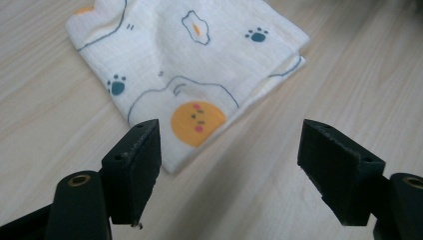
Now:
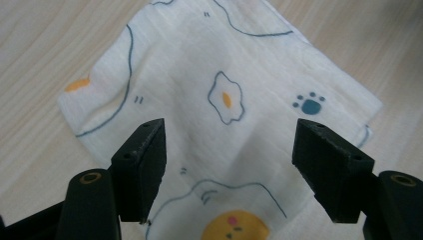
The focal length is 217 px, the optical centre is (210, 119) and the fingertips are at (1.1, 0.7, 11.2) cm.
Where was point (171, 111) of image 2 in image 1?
[153, 35]
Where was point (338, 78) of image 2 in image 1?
[277, 19]
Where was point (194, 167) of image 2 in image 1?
[169, 69]
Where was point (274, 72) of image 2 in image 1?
[232, 15]
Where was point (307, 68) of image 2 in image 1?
[255, 12]
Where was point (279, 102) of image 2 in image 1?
[235, 34]
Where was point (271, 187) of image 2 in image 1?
[228, 86]
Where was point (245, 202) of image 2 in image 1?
[208, 96]
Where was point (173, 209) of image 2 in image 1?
[150, 98]
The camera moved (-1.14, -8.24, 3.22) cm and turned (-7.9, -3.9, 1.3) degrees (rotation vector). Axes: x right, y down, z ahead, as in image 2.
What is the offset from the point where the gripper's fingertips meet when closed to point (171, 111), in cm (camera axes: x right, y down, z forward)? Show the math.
In image 1: (153, 35)
Lens distortion: small
With the camera's turn undone = (153, 35) rotated by (7.9, 3.9, -1.3) degrees = (163, 1)
Disparity in y = 1 - 111 = -110 px
Pixels from centre = 1 - 119 = -118 px
Depth = (focal length * move down - pixels from centre * move ahead) / disparity = (217 * (-8.24) - (-118) * 3.22) / (-110) = (-1788.08 - (-379.96)) / (-110) = -1408.12 / (-110) = 12.8 cm
Right of the camera = (x - centre x) * depth / focal length = (171 - 210) * 12.8 / 217 = -2.3 cm
Down from the camera = (y - centre y) * depth / focal length = (111 - 119) * 12.8 / 217 = -0.5 cm
From the fingertips = (right, down, depth) - fingertips = (-2.3, -0.5, 12.8) - (1.1, 0.7, 11.2) = (-3.4, -1.2, 1.6) cm
Would the fingertips close on that exact spot? no
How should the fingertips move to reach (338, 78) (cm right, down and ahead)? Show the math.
In image 1: (277, 19)
Lens distortion: small
With the camera's turn undone = (277, 19) rotated by (7.9, 3.9, -1.3) degrees = (297, -25)
Disparity in y = -25 - 78 = -103 px
Pixels from centre = -25 - 119 = -144 px
Depth = (focal length * move down - pixels from centre * move ahead) / disparity = (217 * (-8.24) - (-144) * 3.22) / (-103) = (-1788.08 - (-463.68)) / (-103) = -1324.4 / (-103) = 12.9 cm
Right of the camera = (x - centre x) * depth / focal length = (338 - 210) * 12.9 / 217 = 7.6 cm
Down from the camera = (y - centre y) * depth / focal length = (78 - 119) * 12.9 / 217 = -2.4 cm
From the fingertips = (right, down, depth) - fingertips = (7.6, -2.4, 12.9) - (1.1, 0.7, 11.2) = (6.5, -3.1, 1.7) cm
Would the fingertips close on that exact spot? no
